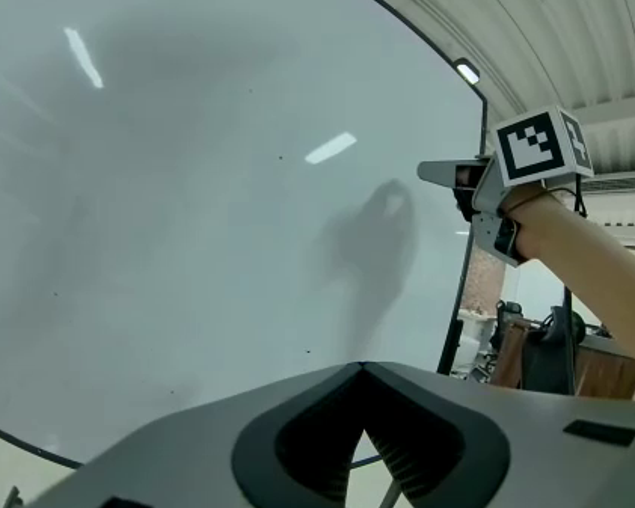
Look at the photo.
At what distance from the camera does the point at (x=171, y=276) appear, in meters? 0.241 m from the camera.
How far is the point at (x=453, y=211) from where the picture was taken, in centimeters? The depth is 39.8 cm.
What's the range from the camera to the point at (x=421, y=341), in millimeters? I'd say 396 mm.
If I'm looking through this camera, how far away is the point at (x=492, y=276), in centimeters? It's 363.6 cm away.
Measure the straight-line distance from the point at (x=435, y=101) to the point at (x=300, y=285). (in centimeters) 42.9 cm or so.
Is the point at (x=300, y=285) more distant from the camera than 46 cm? No.
